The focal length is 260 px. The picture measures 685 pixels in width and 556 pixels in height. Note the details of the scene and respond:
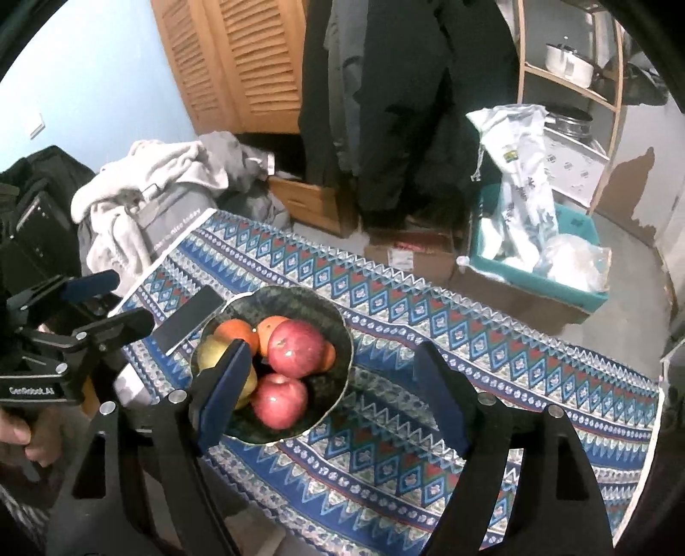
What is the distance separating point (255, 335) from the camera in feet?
1.114

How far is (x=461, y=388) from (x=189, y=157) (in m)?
0.739

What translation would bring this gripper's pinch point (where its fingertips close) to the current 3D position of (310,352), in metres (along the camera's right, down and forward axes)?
(-0.025, 0.050, 0.164)

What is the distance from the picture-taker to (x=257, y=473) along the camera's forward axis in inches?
10.28

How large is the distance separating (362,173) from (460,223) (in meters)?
0.399

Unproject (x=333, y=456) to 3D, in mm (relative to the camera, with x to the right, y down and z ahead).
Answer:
(2, 209, 257)

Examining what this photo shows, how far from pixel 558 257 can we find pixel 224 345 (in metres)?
0.623

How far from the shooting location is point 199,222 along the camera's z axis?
1.981 ft

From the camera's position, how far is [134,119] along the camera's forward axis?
73.8 centimetres

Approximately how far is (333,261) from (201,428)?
0.407m

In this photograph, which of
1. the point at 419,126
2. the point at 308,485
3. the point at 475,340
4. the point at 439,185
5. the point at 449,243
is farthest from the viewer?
the point at 449,243

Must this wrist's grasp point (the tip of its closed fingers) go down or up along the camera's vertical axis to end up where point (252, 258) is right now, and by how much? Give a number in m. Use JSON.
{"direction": "up", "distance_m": 0.074}

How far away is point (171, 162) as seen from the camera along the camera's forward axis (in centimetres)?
54.3

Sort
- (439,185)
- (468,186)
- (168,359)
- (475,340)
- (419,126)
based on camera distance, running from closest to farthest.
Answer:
1. (475,340)
2. (168,359)
3. (419,126)
4. (468,186)
5. (439,185)

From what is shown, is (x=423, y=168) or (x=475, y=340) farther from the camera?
(x=423, y=168)

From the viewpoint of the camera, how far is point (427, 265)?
28.86 inches

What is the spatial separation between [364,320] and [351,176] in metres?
0.438

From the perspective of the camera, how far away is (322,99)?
1.710ft

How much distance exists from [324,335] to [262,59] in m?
0.772

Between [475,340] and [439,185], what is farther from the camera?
[439,185]

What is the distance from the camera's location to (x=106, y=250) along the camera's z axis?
44.3 centimetres

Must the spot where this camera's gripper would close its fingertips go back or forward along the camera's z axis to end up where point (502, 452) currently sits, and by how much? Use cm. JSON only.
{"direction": "back", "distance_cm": 8.0}

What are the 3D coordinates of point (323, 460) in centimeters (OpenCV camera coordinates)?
(-1.0, 21.5, 25.6)

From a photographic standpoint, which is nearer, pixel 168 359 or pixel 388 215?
pixel 168 359

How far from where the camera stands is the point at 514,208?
1.441ft

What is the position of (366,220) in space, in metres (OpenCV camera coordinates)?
(0.125, -0.202, 0.929)

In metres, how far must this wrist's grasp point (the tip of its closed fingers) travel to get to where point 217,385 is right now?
0.063
